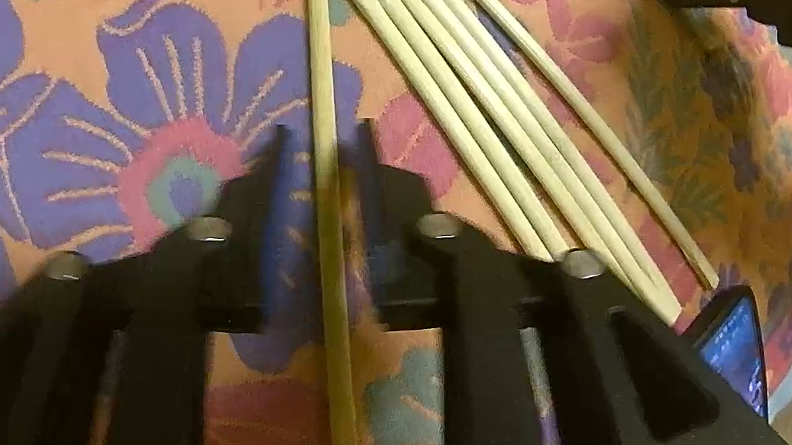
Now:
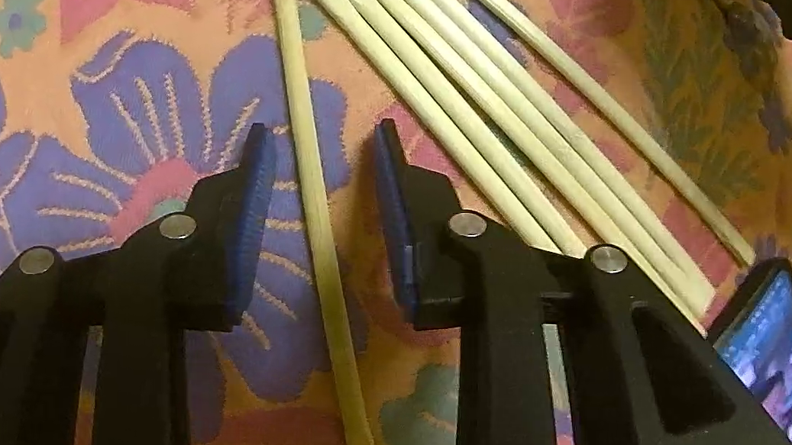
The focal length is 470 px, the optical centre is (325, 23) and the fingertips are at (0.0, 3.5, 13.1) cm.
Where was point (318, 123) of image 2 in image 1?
[336, 101]
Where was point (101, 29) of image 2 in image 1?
out of view
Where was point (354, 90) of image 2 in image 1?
[371, 76]
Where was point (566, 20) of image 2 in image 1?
[562, 43]
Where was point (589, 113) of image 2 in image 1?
[577, 127]
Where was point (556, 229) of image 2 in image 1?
[544, 227]
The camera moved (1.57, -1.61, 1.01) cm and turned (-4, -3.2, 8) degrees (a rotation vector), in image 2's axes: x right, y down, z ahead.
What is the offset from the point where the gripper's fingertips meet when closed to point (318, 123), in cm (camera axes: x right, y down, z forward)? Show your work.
Match in image 1: (336, 101)
Lens distortion: small
Without the rotation = (336, 101) rotated by (4, 3.2, -8) degrees = (370, 64)
Parallax in y = 64 - 123 = -59 px
Pixels from centre = 64 - 23 = 41 px
Depth = (focal length * move down - pixels from centre * move ahead) / parallax = (470 * (-1.61) - 41 * 1.01) / (-59) = (-756.7 - 41.41) / (-59) = -798.11 / (-59) = 13.5 cm
Right of the camera = (x - centre x) * depth / focal length = (318 - 325) * 13.5 / 470 = -0.2 cm
Down from the camera = (y - centre y) * depth / focal length = (123 - 23) * 13.5 / 470 = 2.9 cm
From the fingertips = (right, down, depth) - fingertips = (-0.2, 2.9, 13.5) - (0.0, 3.5, 13.1) = (-0.2, -0.6, 0.4) cm
Would closing now pinch that exact spot? maybe
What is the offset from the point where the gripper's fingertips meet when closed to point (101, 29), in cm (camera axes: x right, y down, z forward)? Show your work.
Match in image 1: out of view, so can't triangulate
Depth ~ 14.1 cm
Right of the camera ~ -7.3 cm
Down from the camera ~ 0.2 cm
From the fingertips = (right, down, depth) - fingertips = (-7.3, 0.2, 14.1) - (0.0, 3.5, 13.1) = (-7.3, -3.3, 1.0) cm
Would closing now pinch that exact spot? no
